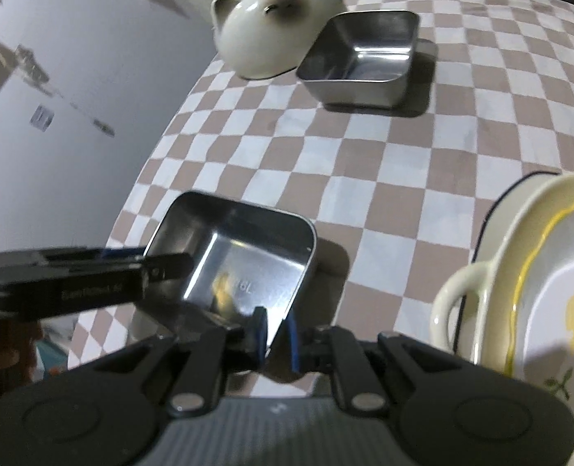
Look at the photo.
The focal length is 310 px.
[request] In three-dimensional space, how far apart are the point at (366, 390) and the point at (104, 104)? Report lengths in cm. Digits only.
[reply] 93
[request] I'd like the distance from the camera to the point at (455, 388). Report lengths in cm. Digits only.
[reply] 6
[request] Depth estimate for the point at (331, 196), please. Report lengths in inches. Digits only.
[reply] 9
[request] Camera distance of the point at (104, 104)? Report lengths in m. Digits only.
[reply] 0.70
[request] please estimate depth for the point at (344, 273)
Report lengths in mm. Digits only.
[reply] 208
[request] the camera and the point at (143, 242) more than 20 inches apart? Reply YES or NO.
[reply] NO
